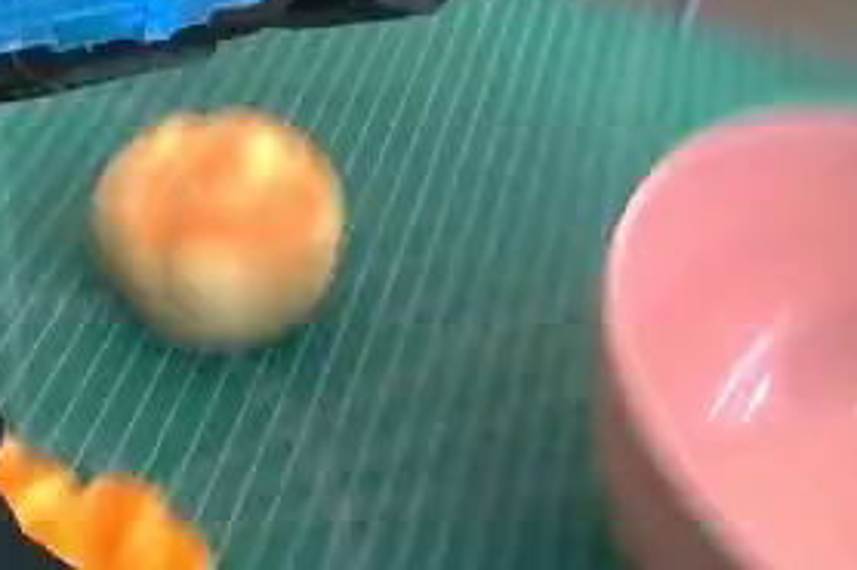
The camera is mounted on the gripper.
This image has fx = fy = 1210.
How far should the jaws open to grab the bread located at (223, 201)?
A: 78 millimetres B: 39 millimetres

A

